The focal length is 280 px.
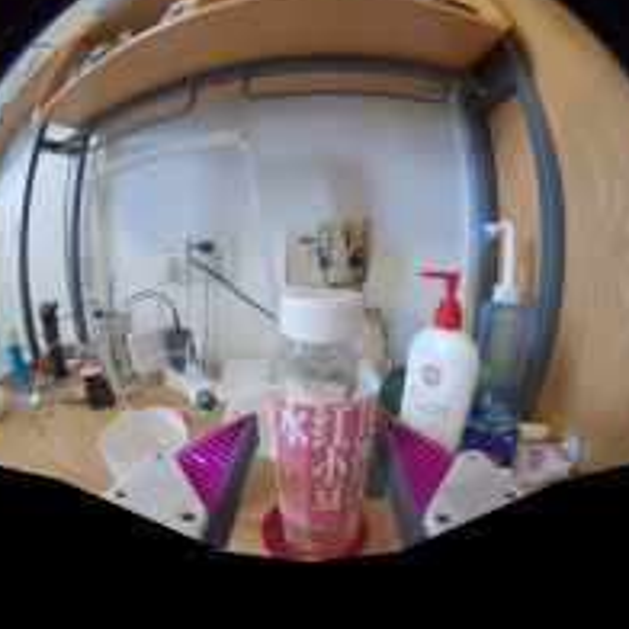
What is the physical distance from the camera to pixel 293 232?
400mm

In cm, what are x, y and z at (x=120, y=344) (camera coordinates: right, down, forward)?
(-31.4, 5.2, 37.4)

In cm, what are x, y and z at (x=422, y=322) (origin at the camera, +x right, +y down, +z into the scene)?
(18.8, 1.5, 46.9)

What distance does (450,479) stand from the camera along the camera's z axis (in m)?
0.081

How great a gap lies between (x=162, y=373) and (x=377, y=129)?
1.822 feet

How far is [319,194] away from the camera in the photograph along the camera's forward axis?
431mm

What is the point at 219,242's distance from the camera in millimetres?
457

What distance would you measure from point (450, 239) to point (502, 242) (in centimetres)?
9.4

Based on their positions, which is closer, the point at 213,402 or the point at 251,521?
the point at 251,521

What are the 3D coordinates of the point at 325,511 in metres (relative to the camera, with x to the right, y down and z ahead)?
(0.006, 0.102, 0.118)

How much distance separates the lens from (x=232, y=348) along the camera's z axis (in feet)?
1.643

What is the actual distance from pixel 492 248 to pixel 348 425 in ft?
1.392

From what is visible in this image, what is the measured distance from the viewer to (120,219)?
0.459 m

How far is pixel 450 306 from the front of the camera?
22.9 centimetres

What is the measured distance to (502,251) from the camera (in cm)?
37.5

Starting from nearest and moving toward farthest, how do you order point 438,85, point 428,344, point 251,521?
point 251,521
point 428,344
point 438,85

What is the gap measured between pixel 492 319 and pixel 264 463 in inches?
11.95

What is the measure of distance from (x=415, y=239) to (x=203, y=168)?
394 mm

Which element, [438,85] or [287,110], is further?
[287,110]

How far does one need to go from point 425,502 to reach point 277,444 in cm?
6.9

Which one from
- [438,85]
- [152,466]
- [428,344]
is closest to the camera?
[152,466]

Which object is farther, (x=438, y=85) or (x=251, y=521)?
(x=438, y=85)

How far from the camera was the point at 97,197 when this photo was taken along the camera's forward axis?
451 mm
